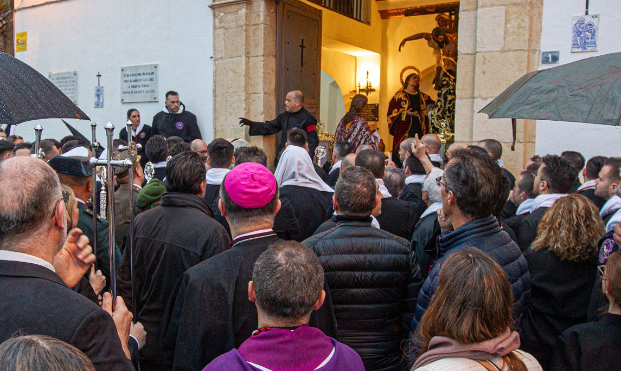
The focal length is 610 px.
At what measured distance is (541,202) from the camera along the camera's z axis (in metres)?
4.13

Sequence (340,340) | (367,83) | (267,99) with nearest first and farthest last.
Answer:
1. (340,340)
2. (267,99)
3. (367,83)

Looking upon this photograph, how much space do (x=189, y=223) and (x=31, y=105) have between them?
1068mm

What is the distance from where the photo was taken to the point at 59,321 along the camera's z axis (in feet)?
5.37

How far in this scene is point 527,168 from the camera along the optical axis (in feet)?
18.4

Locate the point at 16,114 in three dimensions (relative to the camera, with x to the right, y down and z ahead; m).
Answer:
(-1.22, -0.30, 2.41)

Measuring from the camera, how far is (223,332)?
101 inches

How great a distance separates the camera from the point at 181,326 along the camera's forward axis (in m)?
2.60

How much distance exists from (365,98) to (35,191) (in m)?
7.72

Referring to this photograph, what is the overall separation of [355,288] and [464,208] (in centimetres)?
61

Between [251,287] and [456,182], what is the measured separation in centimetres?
123

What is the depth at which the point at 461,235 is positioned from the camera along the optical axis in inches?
111

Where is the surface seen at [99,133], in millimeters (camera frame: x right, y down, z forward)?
(-3799, -937, 10626)

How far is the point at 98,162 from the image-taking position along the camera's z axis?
230cm

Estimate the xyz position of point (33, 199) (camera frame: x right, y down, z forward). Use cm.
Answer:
(-86, 4, 182)

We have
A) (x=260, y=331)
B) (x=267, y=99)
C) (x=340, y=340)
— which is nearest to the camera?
(x=260, y=331)

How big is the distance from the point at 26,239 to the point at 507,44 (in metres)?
6.11

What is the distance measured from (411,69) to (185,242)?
12.2 m

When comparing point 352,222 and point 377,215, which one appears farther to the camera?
point 377,215

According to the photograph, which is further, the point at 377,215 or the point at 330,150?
the point at 330,150

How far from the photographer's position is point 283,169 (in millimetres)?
5160

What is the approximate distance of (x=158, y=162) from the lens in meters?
5.17

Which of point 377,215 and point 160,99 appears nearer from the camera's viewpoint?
point 377,215
